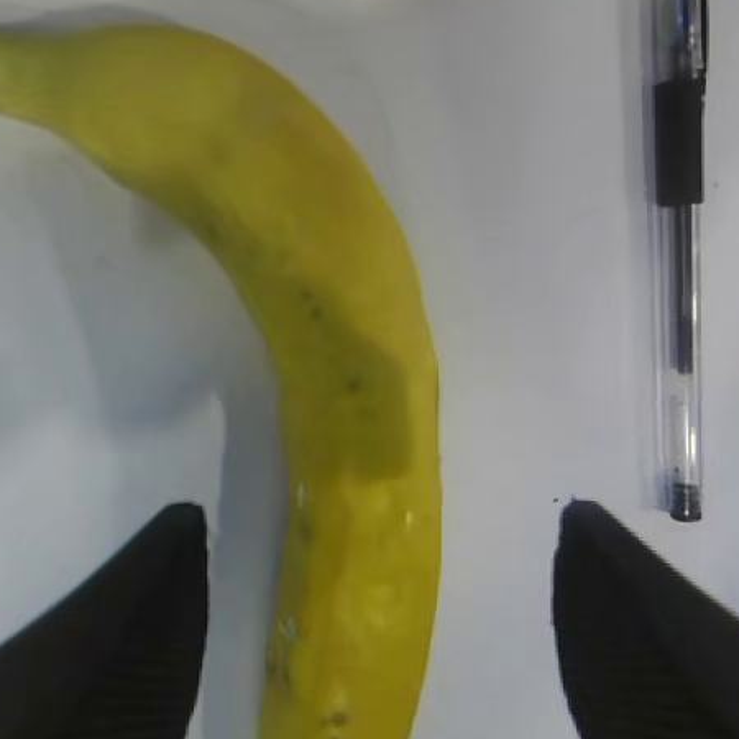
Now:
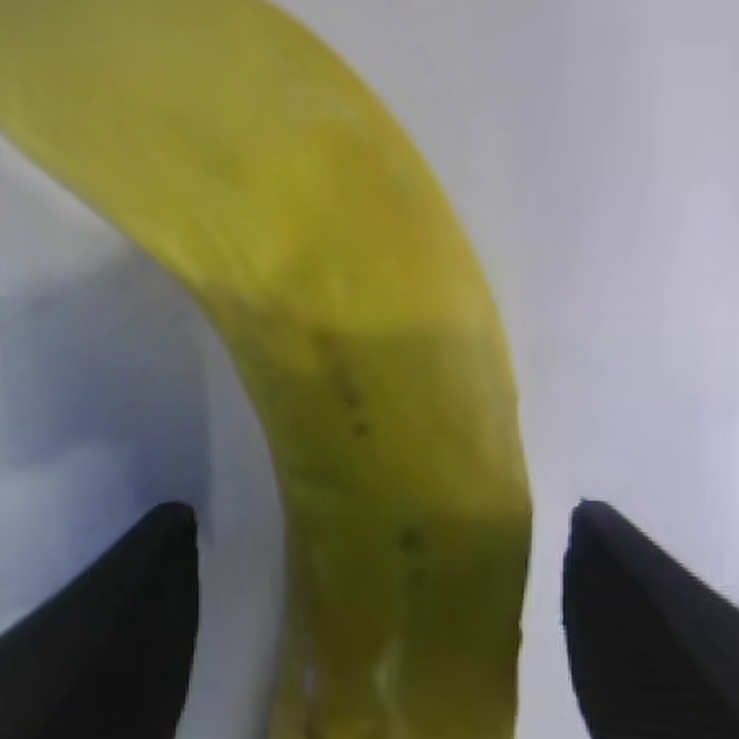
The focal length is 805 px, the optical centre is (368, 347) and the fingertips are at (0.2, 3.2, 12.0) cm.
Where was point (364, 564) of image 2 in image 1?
[323, 406]
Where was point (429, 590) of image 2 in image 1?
[367, 420]
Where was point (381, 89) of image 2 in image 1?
[321, 96]
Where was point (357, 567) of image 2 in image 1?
[318, 408]
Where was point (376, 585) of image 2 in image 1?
[332, 419]
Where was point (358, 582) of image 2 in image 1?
[320, 418]
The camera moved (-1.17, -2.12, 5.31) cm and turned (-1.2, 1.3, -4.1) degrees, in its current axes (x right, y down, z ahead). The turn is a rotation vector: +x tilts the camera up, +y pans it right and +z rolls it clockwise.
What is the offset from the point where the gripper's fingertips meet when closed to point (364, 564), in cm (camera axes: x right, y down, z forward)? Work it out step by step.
In image 1: (323, 406)
Lens distortion: small
Without the rotation = (323, 406) rotated by (1.2, -1.3, 4.1) degrees = (301, 385)
Parallax in y = 385 - 564 = -179 px
Pixels from centre = 385 - 347 = 38 px
Depth = (focal length * move down - pixels from centre * move ahead) / parallax = (805 * (-2.12) - 38 * 5.31) / (-179) = (-1706.6 - 201.78) / (-179) = -1908.38 / (-179) = 10.7 cm
Right of the camera = (x - centre x) * depth / focal length = (364 - 368) * 10.7 / 805 = -0.1 cm
Down from the camera = (y - centre y) * depth / focal length = (564 - 347) * 10.7 / 805 = 2.9 cm
Offset = (right, down, depth) - fingertips = (-0.1, 2.9, 10.7) - (0.2, 3.2, 12.0) = (-0.3, -0.3, -1.3) cm
Between the fingers? yes
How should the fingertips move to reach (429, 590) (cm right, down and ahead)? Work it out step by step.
In image 1: (367, 420)
Lens distortion: small
Without the rotation = (367, 420) rotated by (1.2, -1.3, 4.1) degrees = (344, 402)
Parallax in y = 402 - 590 = -188 px
Pixels from centre = 402 - 347 = 55 px
Depth = (focal length * move down - pixels from centre * move ahead) / parallax = (805 * (-2.12) - 55 * 5.31) / (-188) = (-1706.6 - 292.05) / (-188) = -1998.65 / (-188) = 10.6 cm
Right of the camera = (x - centre x) * depth / focal length = (429 - 368) * 10.6 / 805 = 0.8 cm
Down from the camera = (y - centre y) * depth / focal length = (590 - 347) * 10.6 / 805 = 3.2 cm
Offset = (right, down, depth) - fingertips = (0.8, 3.2, 10.6) - (0.2, 3.2, 12.0) = (0.6, 0.0, -1.4) cm
Between the fingers? yes
